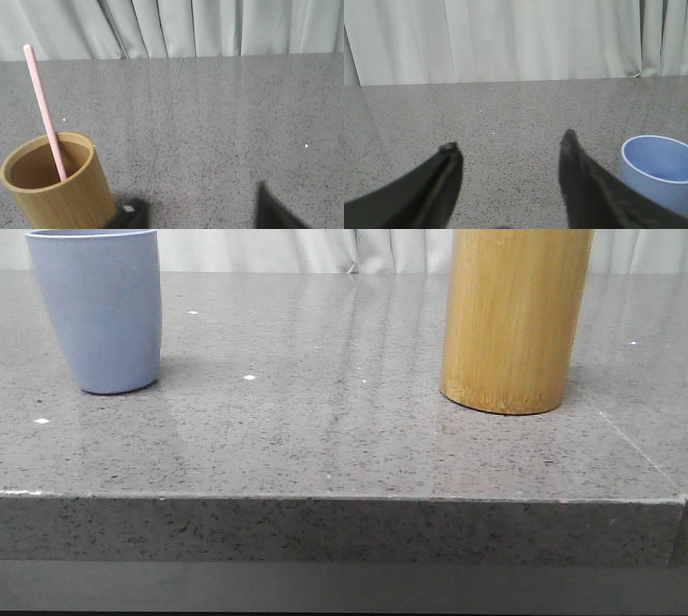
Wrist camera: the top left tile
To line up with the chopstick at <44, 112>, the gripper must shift left.
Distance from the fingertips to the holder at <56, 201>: 18.7 cm.
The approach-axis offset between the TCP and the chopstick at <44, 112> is 18.4 cm.
